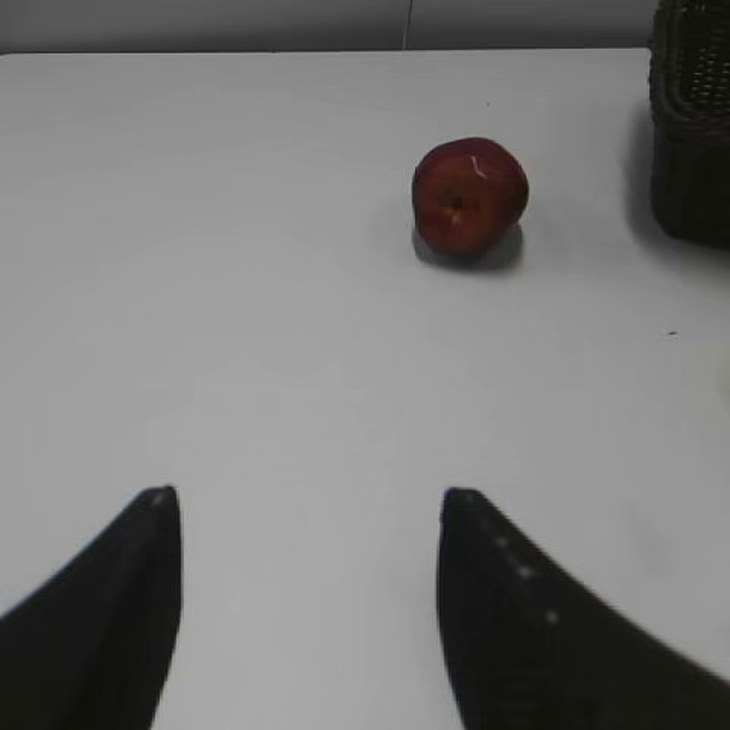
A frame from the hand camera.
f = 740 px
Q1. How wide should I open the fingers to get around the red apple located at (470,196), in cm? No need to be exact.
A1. Roughly 7 cm.

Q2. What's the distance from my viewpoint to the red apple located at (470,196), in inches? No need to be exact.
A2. 18 in.

